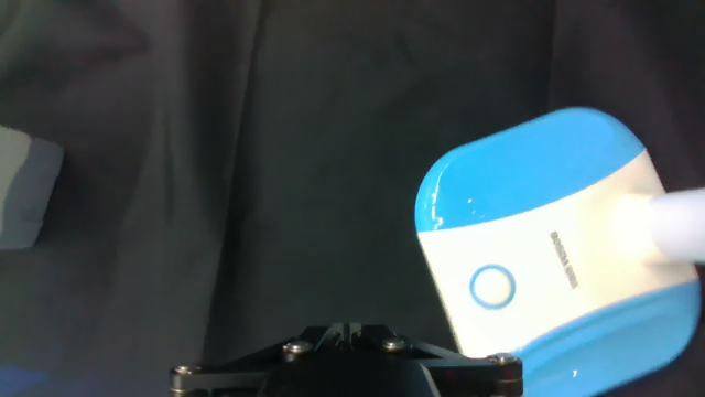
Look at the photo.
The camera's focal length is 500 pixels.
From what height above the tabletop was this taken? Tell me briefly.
It's 331 millimeters up.

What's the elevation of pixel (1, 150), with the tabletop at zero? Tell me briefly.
It's 62 millimeters up.

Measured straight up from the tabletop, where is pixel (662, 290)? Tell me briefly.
Its height is 30 millimeters.

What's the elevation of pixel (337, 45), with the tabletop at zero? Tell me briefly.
It's 0 millimeters up.

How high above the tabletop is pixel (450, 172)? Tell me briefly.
Its height is 19 millimeters.

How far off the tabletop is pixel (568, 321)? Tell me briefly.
Its height is 32 millimeters.

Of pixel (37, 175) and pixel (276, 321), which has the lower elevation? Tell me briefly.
It's pixel (276, 321).

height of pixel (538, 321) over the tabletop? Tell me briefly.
Its height is 31 millimeters.

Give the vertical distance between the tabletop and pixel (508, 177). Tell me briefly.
It's 26 millimeters up.

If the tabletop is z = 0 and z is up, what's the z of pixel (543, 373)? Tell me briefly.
Its height is 23 millimeters.

